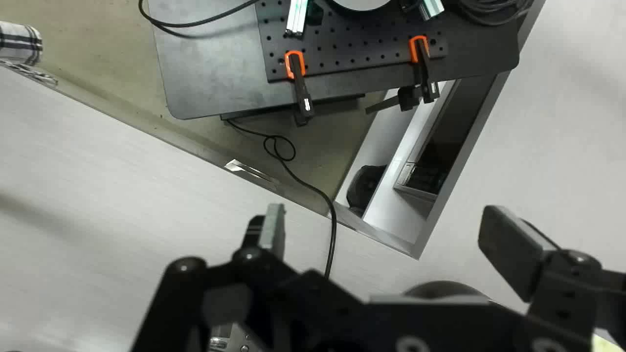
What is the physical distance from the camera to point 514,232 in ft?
0.447

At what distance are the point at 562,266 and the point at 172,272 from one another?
11.9cm

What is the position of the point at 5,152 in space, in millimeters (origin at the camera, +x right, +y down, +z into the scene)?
(-501, -40, 581)

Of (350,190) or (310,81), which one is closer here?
(310,81)

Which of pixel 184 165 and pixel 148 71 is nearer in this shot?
pixel 184 165

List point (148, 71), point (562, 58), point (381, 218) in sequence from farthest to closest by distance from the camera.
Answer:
1. point (148, 71)
2. point (381, 218)
3. point (562, 58)

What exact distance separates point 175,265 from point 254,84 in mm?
506

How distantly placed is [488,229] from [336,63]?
1.593 feet

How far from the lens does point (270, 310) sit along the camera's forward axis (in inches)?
3.94

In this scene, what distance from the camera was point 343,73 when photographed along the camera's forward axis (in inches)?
23.46

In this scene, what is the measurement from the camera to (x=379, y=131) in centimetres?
152.3

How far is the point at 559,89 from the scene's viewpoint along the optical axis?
71.3cm

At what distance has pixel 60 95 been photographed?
0.585 metres

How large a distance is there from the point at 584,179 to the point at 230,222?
71.5 cm

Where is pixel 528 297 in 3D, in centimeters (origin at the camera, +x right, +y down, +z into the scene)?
(7.7, 4.3, 12.9)

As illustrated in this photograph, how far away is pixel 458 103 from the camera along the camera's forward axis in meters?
1.031

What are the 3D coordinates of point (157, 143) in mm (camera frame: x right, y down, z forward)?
(-269, -58, 614)

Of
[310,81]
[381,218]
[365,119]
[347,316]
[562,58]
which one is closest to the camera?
[347,316]

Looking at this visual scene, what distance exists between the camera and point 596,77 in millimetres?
721

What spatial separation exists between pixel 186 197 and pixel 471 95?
2.543 ft

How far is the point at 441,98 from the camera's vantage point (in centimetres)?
113.5

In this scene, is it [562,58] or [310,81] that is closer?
[310,81]

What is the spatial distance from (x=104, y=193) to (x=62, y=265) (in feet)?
0.464
